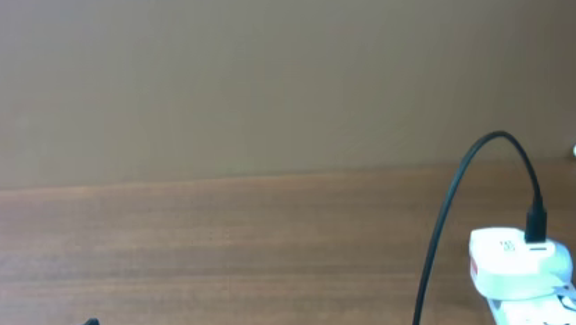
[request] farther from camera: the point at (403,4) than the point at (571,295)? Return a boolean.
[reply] true
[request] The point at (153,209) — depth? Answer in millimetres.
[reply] approx. 585 mm
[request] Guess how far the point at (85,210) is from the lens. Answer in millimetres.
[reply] approx. 609 mm
